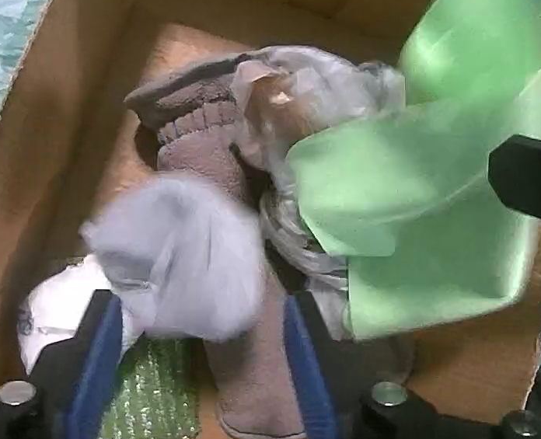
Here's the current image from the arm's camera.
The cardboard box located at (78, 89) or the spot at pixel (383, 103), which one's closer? the spot at pixel (383, 103)
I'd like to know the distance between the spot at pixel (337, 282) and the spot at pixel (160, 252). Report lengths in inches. 3.2 in
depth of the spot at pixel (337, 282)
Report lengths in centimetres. 21.0 cm
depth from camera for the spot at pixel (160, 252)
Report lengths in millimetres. 177 mm
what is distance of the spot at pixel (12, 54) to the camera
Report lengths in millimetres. 247 mm
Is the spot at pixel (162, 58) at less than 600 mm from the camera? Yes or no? yes
